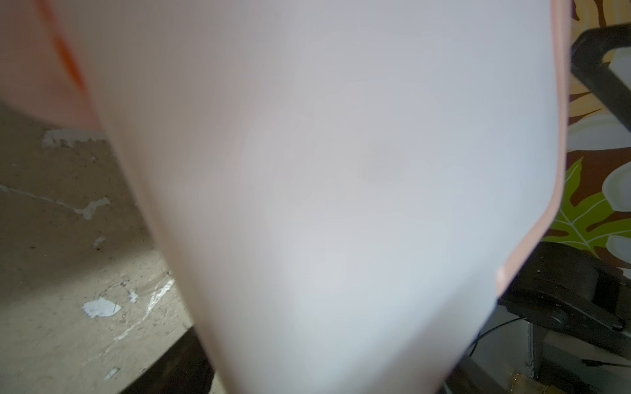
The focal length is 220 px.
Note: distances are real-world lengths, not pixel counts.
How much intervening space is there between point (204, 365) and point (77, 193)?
0.135 m

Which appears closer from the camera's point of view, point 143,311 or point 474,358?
point 143,311

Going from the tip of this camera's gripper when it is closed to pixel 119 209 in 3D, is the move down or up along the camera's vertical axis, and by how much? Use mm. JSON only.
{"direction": "up", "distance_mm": 42}

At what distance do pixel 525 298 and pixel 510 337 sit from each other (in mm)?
399

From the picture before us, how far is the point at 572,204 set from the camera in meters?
0.455

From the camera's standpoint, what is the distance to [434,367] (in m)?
0.065

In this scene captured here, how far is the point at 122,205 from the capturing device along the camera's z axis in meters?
0.140

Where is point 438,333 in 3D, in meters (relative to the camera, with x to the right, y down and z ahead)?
(0.038, 0.040, 0.068)

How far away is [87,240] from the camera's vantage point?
132 millimetres

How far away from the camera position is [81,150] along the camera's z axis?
0.128 m

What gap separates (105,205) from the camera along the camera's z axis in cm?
13.5

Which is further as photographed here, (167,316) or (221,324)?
(167,316)

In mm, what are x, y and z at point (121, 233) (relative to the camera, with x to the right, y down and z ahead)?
(-123, 23, 140)

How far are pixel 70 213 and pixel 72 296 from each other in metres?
0.047

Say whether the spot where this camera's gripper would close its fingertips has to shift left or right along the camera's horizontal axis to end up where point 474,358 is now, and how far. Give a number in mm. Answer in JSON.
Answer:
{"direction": "right", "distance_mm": 314}

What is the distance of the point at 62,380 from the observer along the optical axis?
0.132 m

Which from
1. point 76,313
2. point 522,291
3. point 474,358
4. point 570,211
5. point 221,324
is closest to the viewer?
point 221,324

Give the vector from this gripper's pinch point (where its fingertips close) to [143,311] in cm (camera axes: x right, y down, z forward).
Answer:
(-11.6, 2.3, 5.4)

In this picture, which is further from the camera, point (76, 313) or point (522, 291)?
point (522, 291)

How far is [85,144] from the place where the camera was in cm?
12.9

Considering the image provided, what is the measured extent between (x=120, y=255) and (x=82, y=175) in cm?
5.0

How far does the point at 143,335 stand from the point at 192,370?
0.430 feet

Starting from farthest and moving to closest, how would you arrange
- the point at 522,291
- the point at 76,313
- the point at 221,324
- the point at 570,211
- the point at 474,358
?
the point at 570,211, the point at 474,358, the point at 522,291, the point at 76,313, the point at 221,324

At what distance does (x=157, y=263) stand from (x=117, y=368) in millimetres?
67

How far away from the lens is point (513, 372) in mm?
551

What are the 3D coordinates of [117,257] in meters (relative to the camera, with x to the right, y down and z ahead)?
(-0.125, 0.037, 0.140)

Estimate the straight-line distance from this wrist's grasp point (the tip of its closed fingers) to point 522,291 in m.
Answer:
0.310
